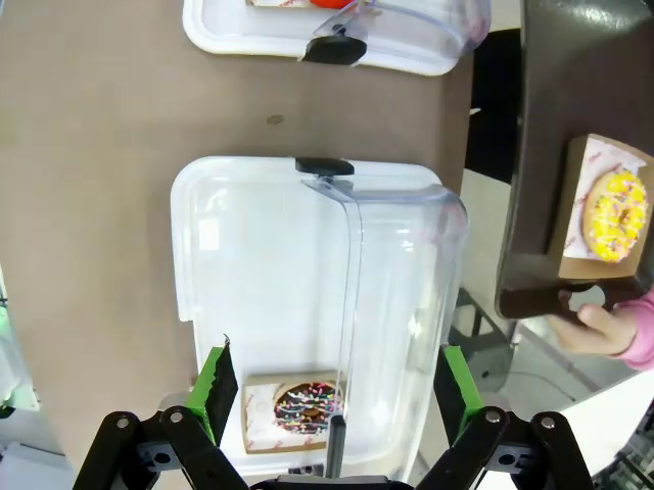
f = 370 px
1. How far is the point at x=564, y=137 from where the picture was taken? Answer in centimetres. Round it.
Close to 27 cm.
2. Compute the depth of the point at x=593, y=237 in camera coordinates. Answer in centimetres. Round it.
Somewhere near 28 cm.
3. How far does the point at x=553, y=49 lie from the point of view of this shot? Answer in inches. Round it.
The depth is 10 in.
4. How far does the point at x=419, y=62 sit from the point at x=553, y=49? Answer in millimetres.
My estimate is 157 mm.
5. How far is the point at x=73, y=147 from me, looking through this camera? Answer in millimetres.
That's 324 mm.
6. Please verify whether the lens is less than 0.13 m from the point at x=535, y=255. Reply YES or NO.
NO
